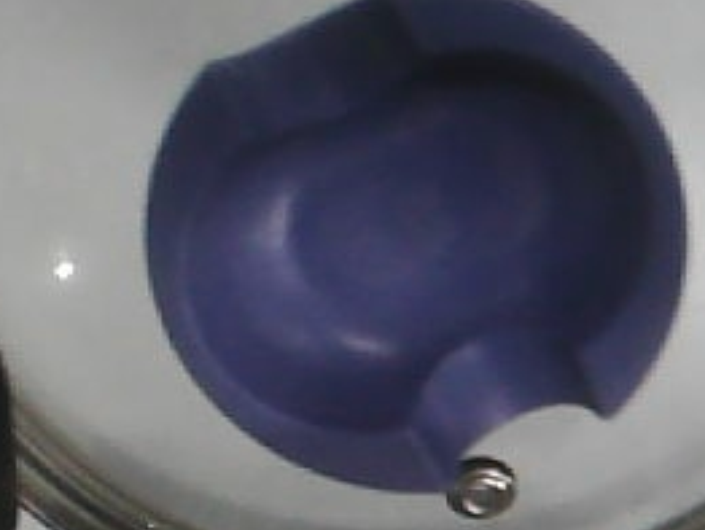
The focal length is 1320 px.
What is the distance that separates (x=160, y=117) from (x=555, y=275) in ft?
0.265

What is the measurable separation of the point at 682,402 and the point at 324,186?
3.64 inches

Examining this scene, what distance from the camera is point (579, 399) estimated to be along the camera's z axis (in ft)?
0.500

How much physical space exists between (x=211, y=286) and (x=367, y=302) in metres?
0.018

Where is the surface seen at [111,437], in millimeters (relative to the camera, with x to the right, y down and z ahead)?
(-39, 28, 224)

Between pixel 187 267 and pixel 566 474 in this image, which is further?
pixel 566 474

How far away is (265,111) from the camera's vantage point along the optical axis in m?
0.146

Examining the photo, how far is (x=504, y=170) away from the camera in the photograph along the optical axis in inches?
5.85

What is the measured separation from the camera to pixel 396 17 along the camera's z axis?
0.140 meters

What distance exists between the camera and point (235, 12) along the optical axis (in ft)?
0.658

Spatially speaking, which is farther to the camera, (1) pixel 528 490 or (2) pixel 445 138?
(1) pixel 528 490

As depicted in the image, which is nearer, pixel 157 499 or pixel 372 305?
pixel 372 305

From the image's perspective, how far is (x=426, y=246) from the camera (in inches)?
6.00

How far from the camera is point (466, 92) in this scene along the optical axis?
0.477ft

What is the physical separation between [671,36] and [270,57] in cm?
7.9

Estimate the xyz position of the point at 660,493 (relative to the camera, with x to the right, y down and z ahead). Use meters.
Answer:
(0.052, 0.038, 0.222)

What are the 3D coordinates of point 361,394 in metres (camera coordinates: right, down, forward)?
(0.001, 0.015, 0.155)

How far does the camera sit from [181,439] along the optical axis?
224 millimetres

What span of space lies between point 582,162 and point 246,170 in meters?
0.038

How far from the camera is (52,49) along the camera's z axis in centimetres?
20.5

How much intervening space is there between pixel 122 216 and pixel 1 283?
23mm
